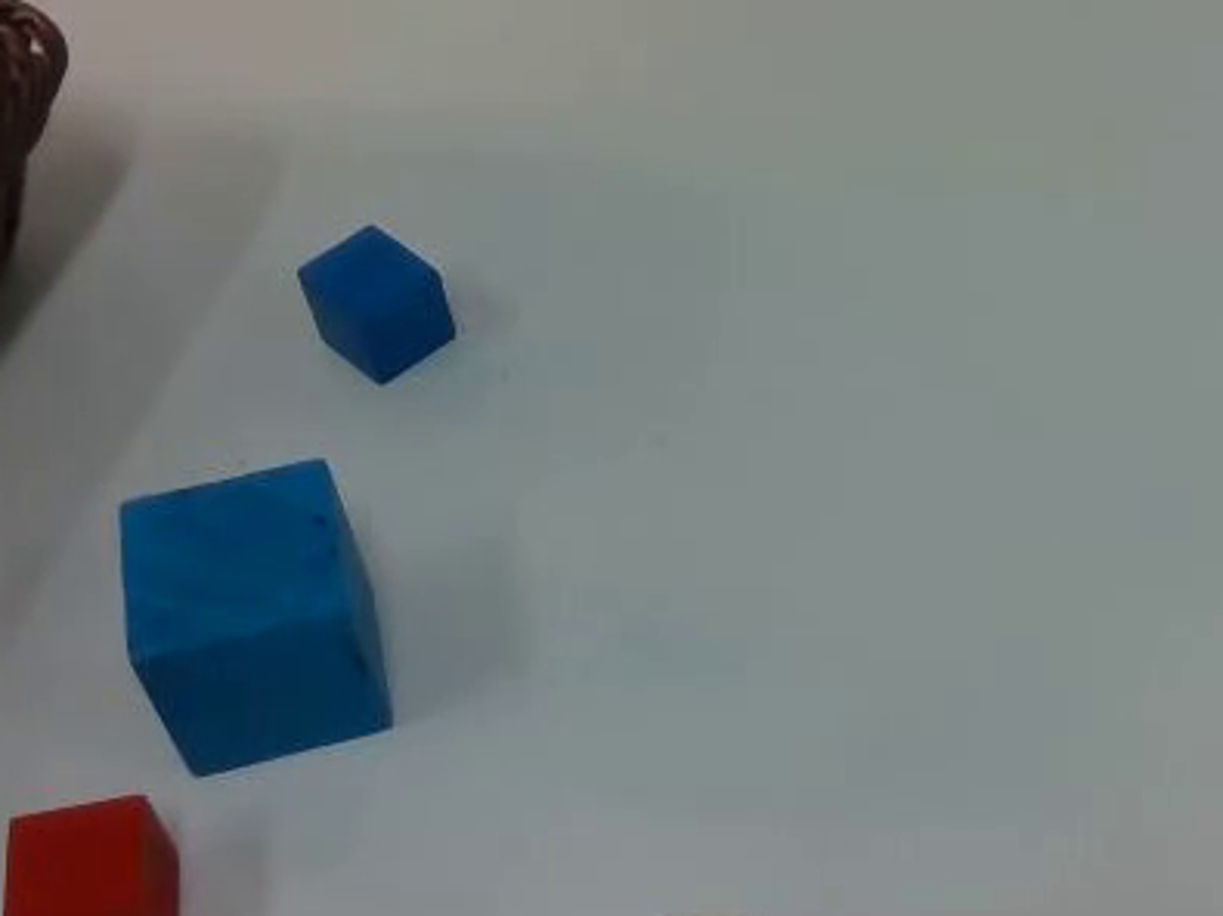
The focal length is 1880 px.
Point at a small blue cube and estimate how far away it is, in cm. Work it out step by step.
Location: (376, 304)
Edges: (340, 243), (420, 364)
Apparent size = √((420 − 340)² + (364 − 243)²) = 145 px
True size ≈ 4.0 cm
Distance from the camera = focal length × true size ÷ apparent size = 1880 × 4.0 ÷ 145 = 51.9 cm
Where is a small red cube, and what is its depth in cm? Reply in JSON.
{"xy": [91, 889], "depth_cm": 40.9}
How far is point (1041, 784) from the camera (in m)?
0.454
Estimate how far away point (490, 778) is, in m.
0.458
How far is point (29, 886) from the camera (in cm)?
41.0
